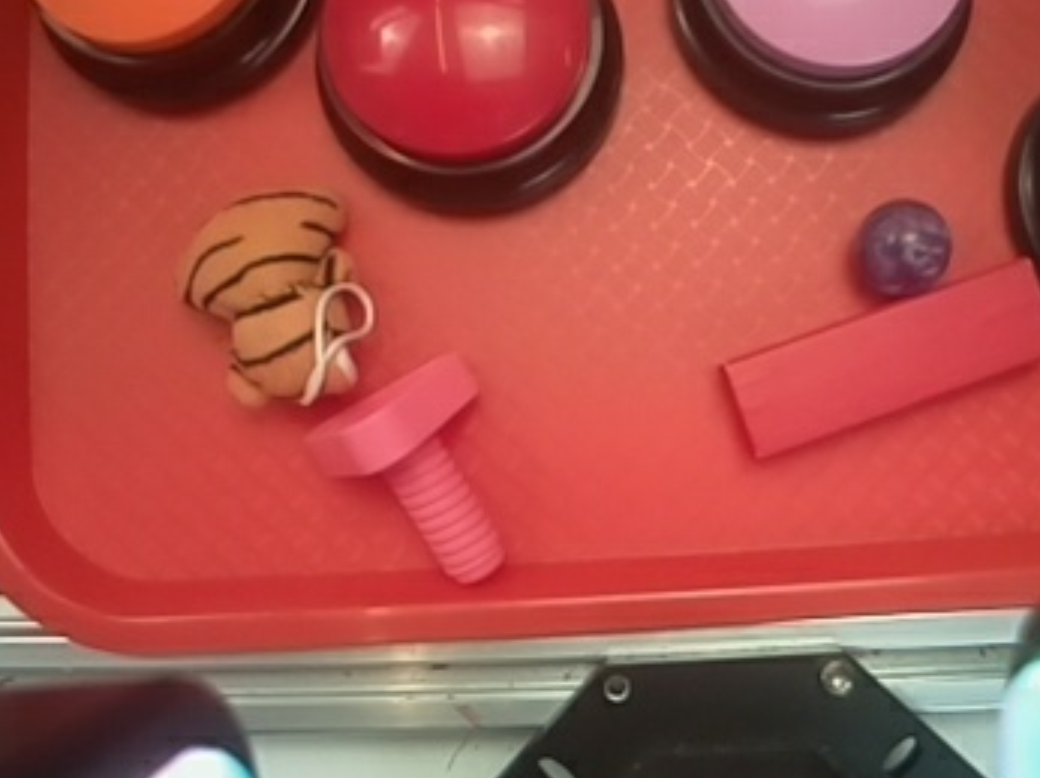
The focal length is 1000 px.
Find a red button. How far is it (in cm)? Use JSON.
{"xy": [464, 31], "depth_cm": 25.0}
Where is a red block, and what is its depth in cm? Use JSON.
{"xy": [894, 358], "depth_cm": 27.3}
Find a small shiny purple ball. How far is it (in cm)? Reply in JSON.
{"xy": [906, 247], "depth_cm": 26.2}
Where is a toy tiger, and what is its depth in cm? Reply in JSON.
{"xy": [278, 292], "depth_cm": 25.4}
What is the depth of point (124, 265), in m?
0.28
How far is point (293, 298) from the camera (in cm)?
25.5
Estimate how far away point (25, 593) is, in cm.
26.6
